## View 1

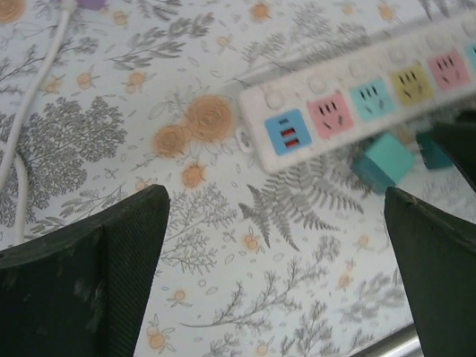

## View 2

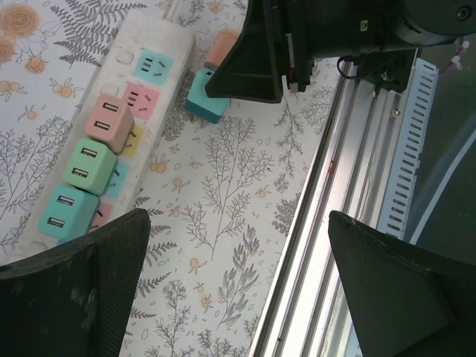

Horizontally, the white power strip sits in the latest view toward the left.
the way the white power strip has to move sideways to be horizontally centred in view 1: left.
